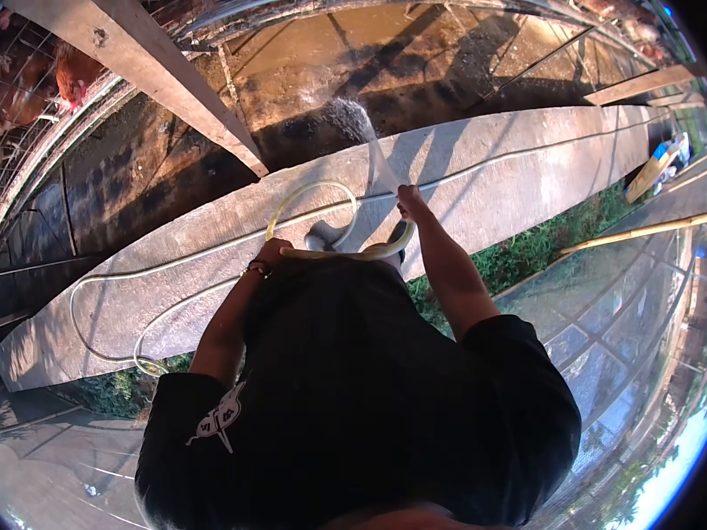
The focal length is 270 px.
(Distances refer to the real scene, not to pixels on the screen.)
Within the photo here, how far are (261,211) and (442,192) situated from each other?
96.0 cm

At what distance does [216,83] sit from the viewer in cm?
153.2

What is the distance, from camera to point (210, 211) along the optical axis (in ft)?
4.045

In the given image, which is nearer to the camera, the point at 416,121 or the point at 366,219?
the point at 366,219

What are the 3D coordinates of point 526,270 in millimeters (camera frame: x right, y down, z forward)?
(1582, 57, 2112)

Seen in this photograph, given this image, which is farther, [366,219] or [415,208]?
[366,219]

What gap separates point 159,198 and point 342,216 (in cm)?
137.7

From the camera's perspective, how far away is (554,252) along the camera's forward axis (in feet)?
7.308

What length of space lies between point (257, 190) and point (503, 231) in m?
1.415

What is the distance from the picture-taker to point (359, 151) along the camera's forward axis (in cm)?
127.6

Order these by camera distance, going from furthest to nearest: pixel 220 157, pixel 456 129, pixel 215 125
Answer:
pixel 220 157 > pixel 456 129 > pixel 215 125

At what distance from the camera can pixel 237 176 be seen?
1.673 meters

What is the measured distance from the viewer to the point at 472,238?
149.2 centimetres

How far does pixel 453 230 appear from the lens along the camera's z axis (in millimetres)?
1492

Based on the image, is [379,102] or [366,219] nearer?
[366,219]

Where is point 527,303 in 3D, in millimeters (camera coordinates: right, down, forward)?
(1466, 326, 1923)

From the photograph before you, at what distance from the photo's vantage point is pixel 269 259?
0.580m

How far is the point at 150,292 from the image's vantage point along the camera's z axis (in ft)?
4.174

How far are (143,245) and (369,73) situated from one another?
6.269 ft

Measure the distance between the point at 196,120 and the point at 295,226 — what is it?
86.5 centimetres

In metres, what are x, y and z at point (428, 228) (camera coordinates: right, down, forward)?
(0.142, -0.068, 0.500)

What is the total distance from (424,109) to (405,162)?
70.7 cm

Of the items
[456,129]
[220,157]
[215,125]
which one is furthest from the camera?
[220,157]
